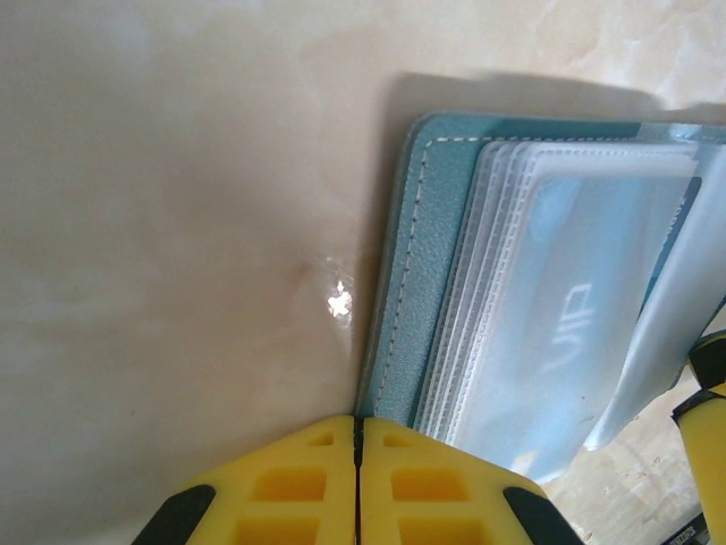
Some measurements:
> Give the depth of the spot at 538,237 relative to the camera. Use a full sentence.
From the viewpoint of this photo, the spot at 538,237 is 7.4 centimeters away.
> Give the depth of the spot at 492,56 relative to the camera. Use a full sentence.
From the viewpoint of this photo, the spot at 492,56 is 7.1 centimeters away.
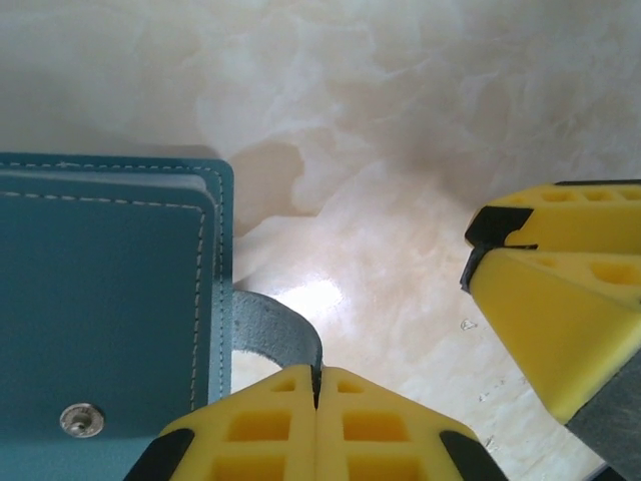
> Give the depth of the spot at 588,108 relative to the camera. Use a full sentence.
From the viewpoint of this photo, the spot at 588,108 is 18.8 centimeters away.
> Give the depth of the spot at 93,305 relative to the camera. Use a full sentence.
From the viewpoint of this photo, the spot at 93,305 is 7.9 centimeters away.
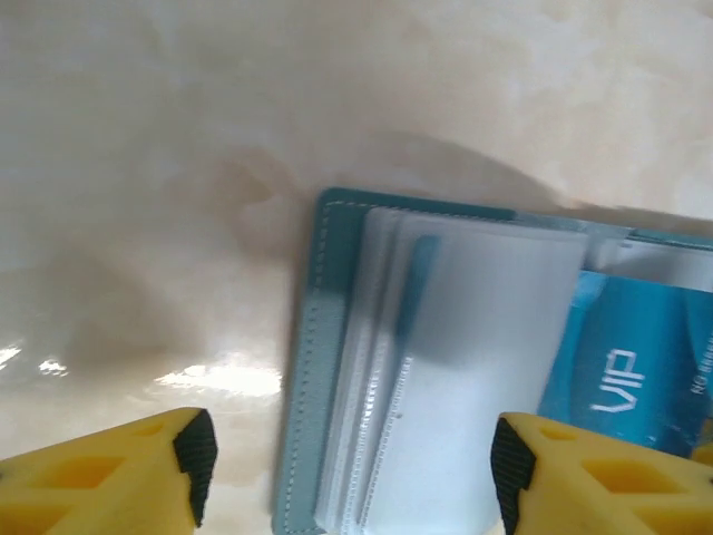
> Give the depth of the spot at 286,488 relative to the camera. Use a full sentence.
From the viewpoint of this photo, the spot at 286,488 is 12.8 centimeters away.
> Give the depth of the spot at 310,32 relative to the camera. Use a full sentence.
From the viewpoint of this photo, the spot at 310,32 is 9.7 centimeters away.
